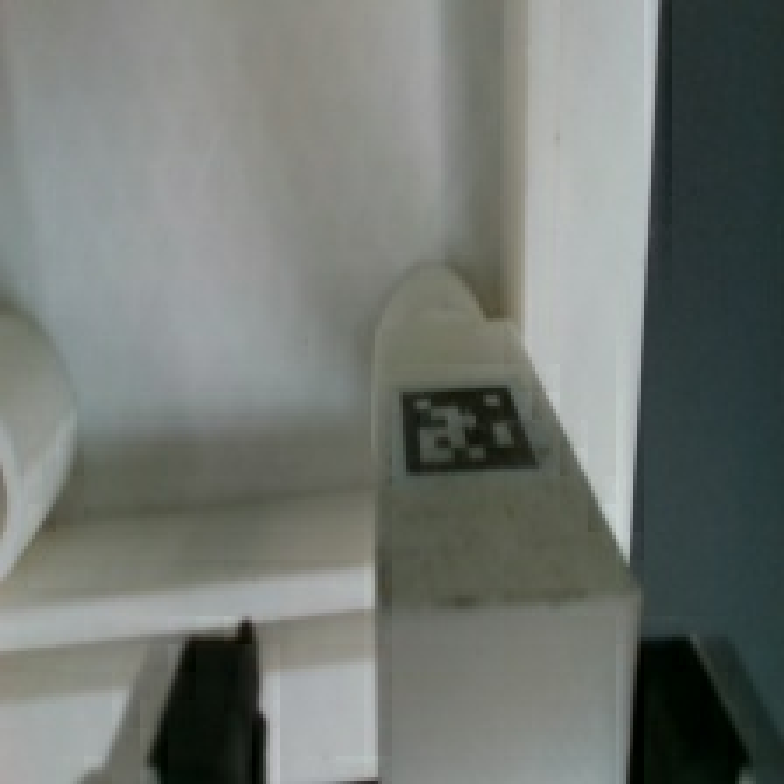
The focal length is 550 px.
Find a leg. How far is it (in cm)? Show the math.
Location: (491, 526)
Endpoints: (377, 527), (608, 523)
Span in the image = √((608 - 377)² + (527 - 523)²) = 231 px
True span ≈ 3.2 cm
Distance = focal length × true span / span in the image = 550 × 3.2 / 231 = 7.6 cm
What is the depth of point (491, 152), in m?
0.145
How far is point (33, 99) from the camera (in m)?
0.139
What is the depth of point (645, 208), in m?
0.122
